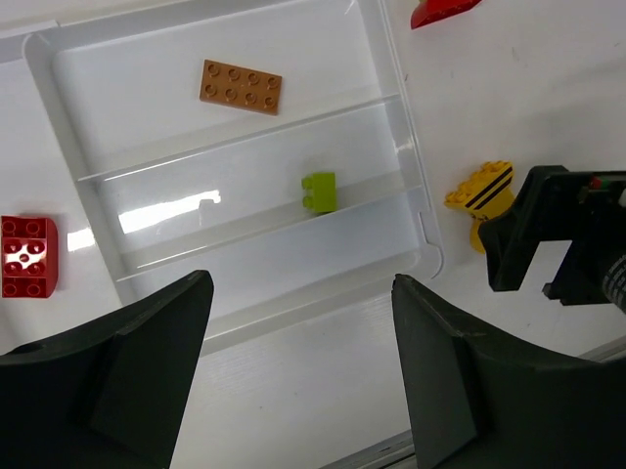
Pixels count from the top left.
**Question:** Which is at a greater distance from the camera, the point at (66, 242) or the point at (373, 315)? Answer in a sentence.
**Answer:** It would be the point at (373, 315).

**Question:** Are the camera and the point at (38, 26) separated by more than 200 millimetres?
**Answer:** yes

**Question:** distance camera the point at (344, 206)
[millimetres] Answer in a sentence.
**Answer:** That's 353 millimetres.

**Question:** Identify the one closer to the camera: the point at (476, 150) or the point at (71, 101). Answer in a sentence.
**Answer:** It looks like the point at (71, 101) is nearer.

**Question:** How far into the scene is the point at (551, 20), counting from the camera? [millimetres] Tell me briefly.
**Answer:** Roughly 376 millimetres.

